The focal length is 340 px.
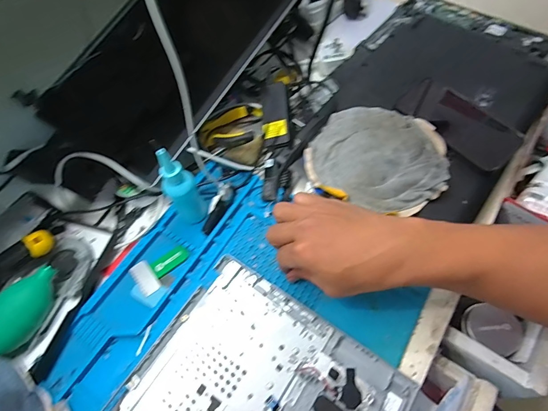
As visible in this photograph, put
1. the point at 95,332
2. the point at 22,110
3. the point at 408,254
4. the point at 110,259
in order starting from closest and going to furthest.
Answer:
the point at 408,254 → the point at 95,332 → the point at 110,259 → the point at 22,110

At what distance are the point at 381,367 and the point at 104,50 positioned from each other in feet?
1.789

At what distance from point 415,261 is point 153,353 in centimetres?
27.1

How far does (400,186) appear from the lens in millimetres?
388

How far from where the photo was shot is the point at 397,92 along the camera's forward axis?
465mm

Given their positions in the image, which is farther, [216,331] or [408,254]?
[216,331]

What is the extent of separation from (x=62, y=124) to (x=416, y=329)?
510 mm

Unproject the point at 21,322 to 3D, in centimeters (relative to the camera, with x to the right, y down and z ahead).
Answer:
(-25.4, 11.7, 34.5)

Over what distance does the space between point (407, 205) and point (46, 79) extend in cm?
50.8

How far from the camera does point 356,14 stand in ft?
2.028

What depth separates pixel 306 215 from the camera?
0.330 metres

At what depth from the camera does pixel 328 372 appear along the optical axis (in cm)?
33.5

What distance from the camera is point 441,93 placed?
0.447 m

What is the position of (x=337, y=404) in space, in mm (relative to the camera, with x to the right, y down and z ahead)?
(60, 186, 321)

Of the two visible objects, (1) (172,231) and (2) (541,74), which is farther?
(2) (541,74)

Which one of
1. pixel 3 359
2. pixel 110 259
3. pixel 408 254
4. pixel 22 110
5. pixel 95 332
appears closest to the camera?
pixel 408 254

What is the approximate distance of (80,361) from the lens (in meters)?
0.369

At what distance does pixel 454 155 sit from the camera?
0.414 metres

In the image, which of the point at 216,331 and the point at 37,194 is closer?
the point at 216,331

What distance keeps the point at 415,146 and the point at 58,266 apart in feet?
1.469

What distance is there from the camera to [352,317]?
363 mm

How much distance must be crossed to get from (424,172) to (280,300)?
0.713 feet

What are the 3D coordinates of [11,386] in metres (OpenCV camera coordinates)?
(-0.256, 0.177, 0.335)
